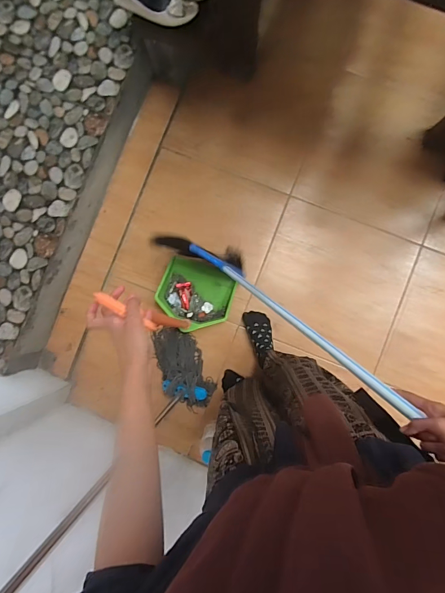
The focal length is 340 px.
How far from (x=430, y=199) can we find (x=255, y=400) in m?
0.920

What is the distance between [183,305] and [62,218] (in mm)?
466

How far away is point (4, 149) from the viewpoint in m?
1.069

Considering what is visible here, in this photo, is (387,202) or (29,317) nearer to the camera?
(29,317)

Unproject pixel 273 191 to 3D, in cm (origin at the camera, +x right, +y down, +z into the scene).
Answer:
(18.2, -37.7, 121.9)

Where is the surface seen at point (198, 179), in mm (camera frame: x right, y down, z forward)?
(-88, -427, 1245)

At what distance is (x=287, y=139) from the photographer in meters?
1.228

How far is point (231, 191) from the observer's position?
1248 mm

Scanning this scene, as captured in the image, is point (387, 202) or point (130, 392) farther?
point (387, 202)

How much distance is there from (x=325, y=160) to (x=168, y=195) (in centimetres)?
58.0

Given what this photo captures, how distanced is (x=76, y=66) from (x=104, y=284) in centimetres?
69.0

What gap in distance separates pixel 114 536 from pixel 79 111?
112.6cm

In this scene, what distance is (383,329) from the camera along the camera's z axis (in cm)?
117.2

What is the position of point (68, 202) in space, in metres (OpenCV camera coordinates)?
(-0.468, -0.288, 1.048)

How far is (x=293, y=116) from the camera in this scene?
1.214 meters

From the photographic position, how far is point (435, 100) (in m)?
1.128

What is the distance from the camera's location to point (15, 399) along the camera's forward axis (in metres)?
1.031

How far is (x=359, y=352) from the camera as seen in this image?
1.192 metres

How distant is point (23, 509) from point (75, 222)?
0.778 meters

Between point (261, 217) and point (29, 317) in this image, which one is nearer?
point (29, 317)

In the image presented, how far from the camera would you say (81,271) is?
4.017 feet
